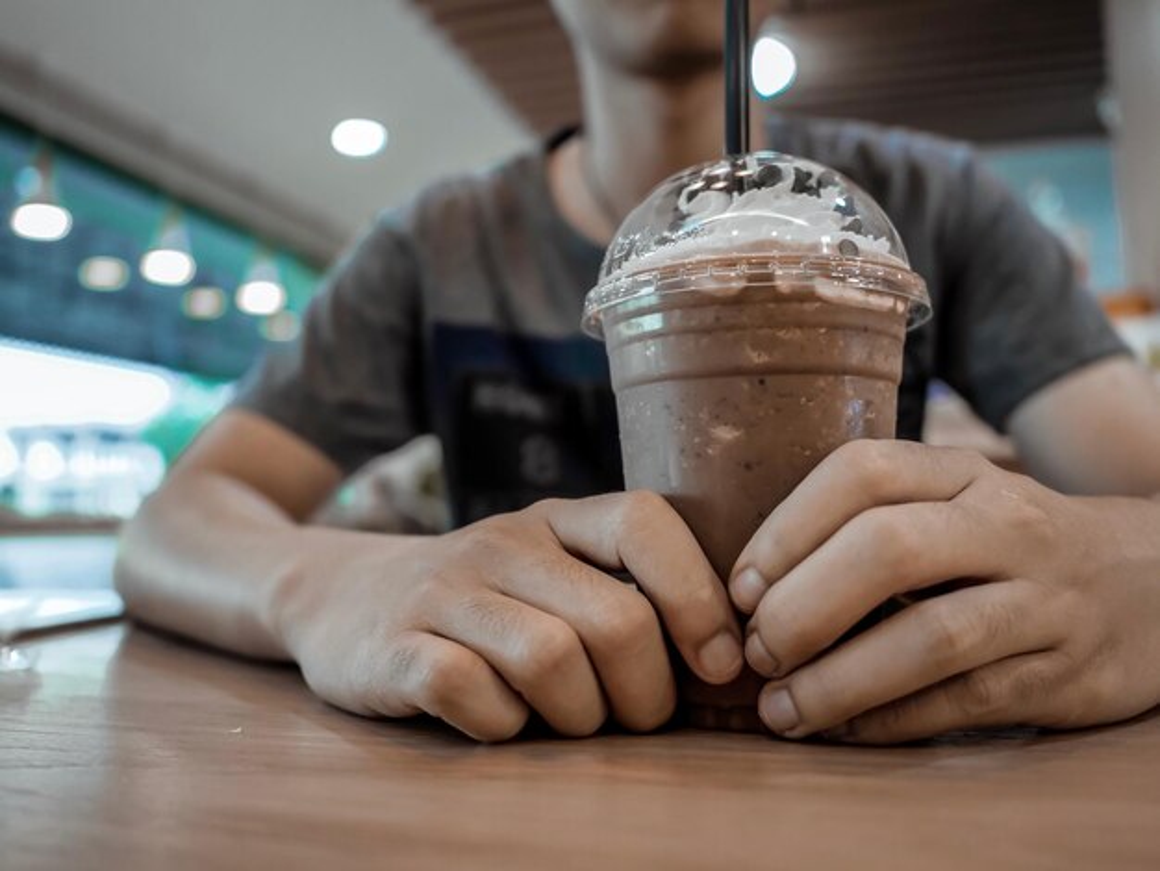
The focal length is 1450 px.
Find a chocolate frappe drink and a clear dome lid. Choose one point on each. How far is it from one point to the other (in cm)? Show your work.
Chocolate frappe drink: at (747, 347), depth ≈ 40.3 cm
Clear dome lid: at (755, 234), depth ≈ 41.4 cm
Offset in the image plane ≈ 3.3 cm
Depth offset = 41.4 − 40.3 = 1.1 cm
Straight-line distance = √(offset in the image plane² + depth offset²) = √(3.3² + 1.1²) = 3.5 cm
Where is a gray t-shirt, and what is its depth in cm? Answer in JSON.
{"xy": [547, 384], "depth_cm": 78.7}
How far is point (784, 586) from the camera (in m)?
0.382
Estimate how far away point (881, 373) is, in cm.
42.0
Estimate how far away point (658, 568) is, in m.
0.393
